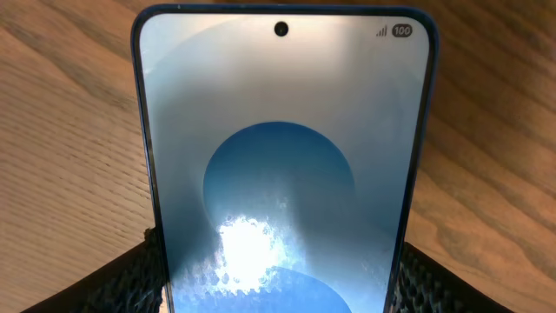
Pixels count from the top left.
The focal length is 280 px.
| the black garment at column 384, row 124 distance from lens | No black garment visible. |
